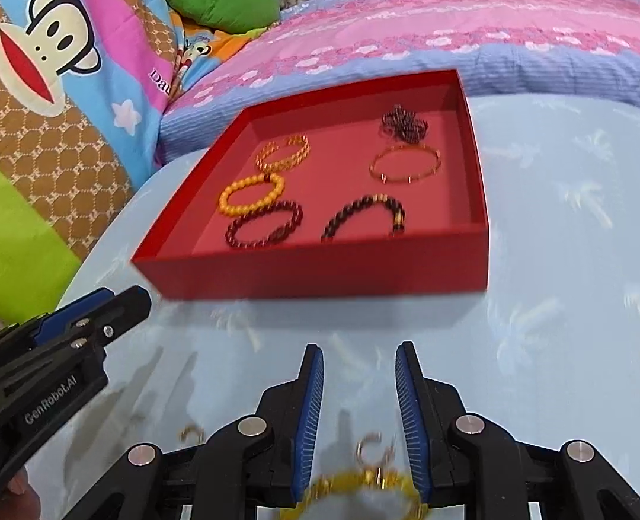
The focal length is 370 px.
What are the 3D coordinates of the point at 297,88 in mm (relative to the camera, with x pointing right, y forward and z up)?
(-33, 444, 224)

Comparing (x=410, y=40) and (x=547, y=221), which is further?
(x=410, y=40)

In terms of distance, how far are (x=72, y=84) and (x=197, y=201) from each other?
311mm

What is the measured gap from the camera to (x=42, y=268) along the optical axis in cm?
34.9

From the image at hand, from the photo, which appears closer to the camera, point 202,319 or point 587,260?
point 587,260

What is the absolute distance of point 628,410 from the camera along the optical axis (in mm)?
116

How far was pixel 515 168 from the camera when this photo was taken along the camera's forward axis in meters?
0.252

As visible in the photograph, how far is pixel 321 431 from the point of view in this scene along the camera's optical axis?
172mm

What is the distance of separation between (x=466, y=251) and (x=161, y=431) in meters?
0.209

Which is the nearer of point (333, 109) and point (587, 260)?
point (587, 260)

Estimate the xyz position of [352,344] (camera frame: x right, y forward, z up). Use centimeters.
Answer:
(1.8, 20.0, -4.7)

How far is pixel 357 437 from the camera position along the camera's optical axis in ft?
0.535

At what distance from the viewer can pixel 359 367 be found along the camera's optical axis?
18.9 centimetres

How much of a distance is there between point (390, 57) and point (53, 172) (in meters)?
0.460

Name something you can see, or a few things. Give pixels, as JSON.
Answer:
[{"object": "small gold ring", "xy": [371, 446]}]

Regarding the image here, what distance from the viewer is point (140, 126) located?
497mm

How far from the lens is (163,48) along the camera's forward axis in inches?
23.15

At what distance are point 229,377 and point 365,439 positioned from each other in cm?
9.3
